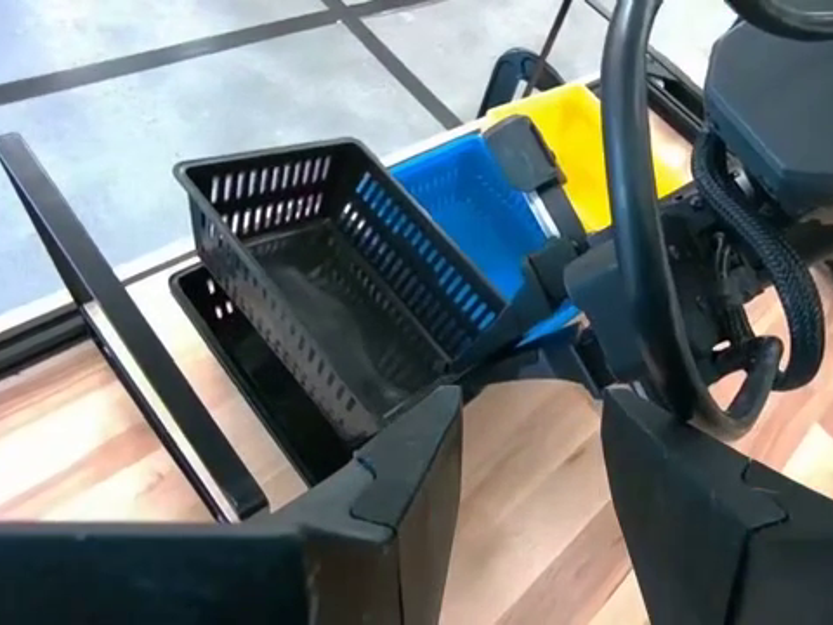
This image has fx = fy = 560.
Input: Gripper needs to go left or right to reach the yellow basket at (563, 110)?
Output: Pretty sure it's right.
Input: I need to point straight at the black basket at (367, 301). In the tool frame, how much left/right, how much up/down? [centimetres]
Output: Shift 9cm to the left and 6cm down.
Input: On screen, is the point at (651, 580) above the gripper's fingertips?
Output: No.
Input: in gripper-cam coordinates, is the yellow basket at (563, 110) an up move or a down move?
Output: The answer is up.
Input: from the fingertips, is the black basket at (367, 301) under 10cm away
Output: no
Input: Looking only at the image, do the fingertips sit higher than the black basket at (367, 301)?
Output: No.
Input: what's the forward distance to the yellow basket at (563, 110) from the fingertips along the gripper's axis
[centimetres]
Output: I'd say 42cm.
